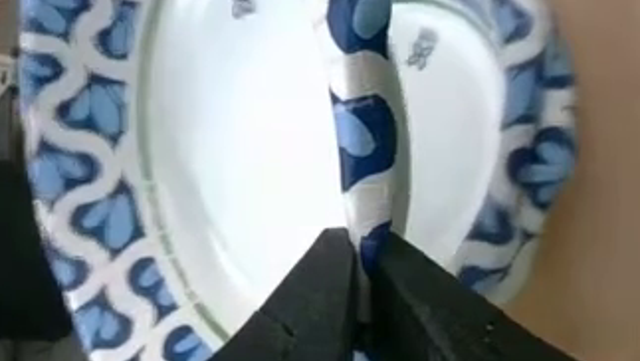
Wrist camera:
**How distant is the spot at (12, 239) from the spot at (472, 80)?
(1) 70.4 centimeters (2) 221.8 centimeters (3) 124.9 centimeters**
(2)

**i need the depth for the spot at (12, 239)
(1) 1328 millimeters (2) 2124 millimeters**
(2)

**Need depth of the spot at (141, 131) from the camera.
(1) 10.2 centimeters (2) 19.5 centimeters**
(2)

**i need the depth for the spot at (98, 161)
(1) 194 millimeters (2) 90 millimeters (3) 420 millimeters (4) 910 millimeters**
(1)

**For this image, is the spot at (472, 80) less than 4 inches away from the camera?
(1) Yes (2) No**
(2)

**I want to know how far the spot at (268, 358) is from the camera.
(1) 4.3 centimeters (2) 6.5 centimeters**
(2)

